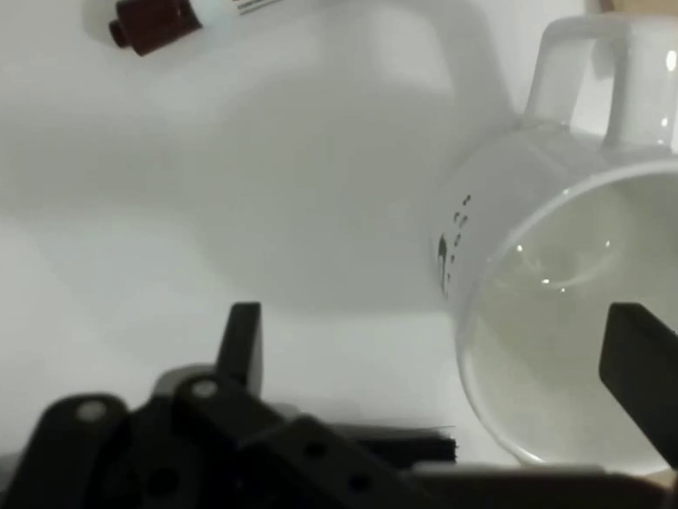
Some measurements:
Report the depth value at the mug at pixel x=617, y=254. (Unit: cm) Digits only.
25.6
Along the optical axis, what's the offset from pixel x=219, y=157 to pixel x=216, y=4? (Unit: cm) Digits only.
-3.7
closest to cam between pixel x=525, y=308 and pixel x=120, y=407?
pixel x=120, y=407
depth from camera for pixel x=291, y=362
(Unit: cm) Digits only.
27.3
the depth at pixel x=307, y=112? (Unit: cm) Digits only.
23.1
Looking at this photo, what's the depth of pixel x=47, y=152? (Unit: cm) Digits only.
22.7
